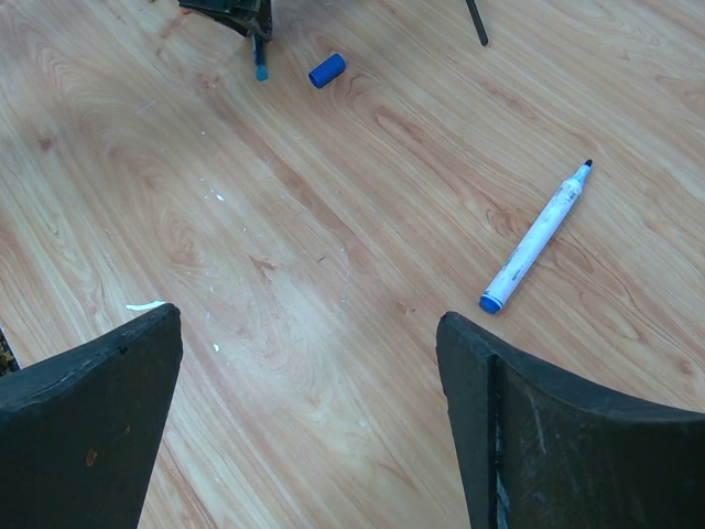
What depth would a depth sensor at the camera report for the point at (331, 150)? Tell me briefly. Approximately 0.394 meters.
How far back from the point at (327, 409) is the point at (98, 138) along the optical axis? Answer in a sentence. The point at (98, 138) is 0.103 meters farther back.
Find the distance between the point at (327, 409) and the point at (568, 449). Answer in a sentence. That's roughly 0.271 meters.
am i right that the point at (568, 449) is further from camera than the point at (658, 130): No
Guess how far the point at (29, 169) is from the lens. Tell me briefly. Looks like 0.428 meters.
